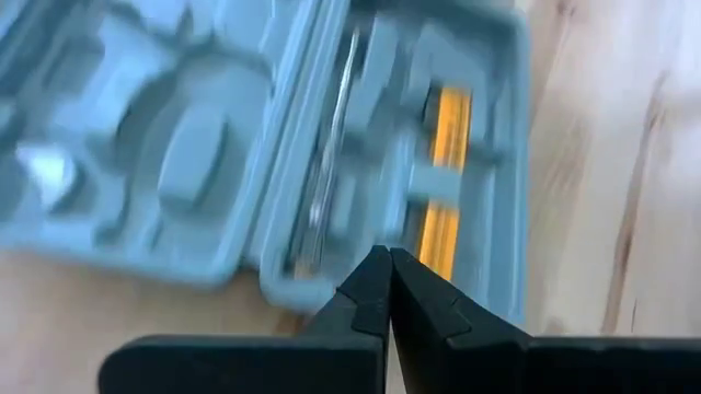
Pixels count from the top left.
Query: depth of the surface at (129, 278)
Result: Around 15.2 cm
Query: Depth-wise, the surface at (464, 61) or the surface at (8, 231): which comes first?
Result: The surface at (8, 231)
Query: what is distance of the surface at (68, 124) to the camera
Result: Around 15.9 cm
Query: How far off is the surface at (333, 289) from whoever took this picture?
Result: Around 15.5 cm
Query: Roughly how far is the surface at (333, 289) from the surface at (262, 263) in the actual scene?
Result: Around 3.3 cm
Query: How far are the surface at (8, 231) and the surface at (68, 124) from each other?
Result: Around 5.1 cm
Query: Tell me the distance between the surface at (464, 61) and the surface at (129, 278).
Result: Around 20.9 cm
